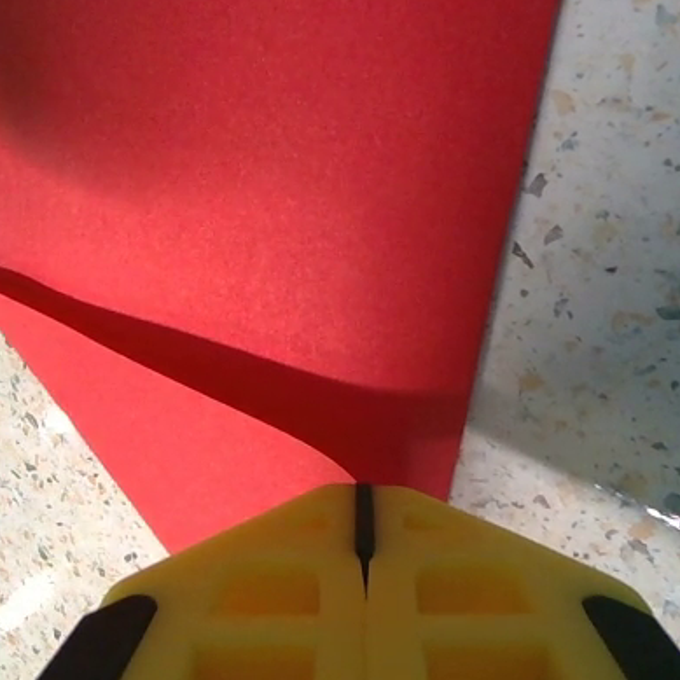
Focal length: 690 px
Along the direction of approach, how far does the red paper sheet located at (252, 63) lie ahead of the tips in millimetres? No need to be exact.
42

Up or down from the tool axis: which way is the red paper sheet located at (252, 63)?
up

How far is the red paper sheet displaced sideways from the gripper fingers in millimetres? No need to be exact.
18 to the left

